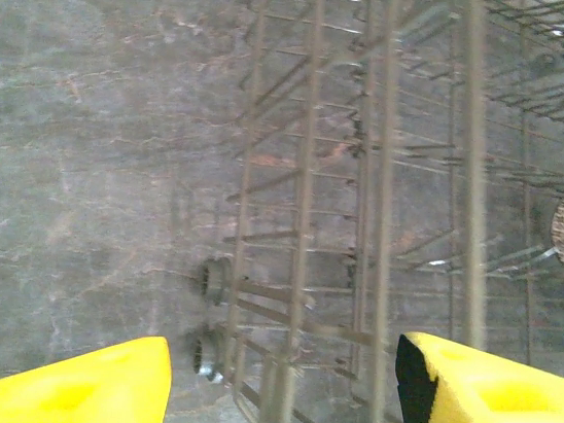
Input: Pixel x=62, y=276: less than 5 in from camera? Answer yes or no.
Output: no
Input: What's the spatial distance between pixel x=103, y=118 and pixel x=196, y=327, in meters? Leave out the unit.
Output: 0.171
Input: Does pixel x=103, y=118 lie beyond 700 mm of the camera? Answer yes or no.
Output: no
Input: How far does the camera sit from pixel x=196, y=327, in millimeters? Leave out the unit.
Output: 307
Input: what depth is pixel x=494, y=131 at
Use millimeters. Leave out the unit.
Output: 481
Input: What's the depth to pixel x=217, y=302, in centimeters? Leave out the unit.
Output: 31.6
